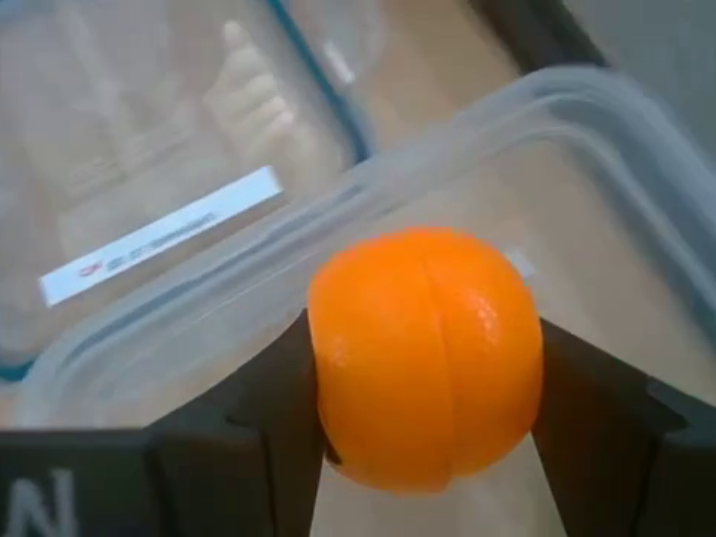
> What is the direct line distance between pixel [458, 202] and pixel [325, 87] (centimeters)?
Straight-line distance, pixel [458, 202] to pixel [325, 87]: 7.0 cm.
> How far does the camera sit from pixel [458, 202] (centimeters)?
Pixel [458, 202] has a depth from the camera of 18.5 cm.
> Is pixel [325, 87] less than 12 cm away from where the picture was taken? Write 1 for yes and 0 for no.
0
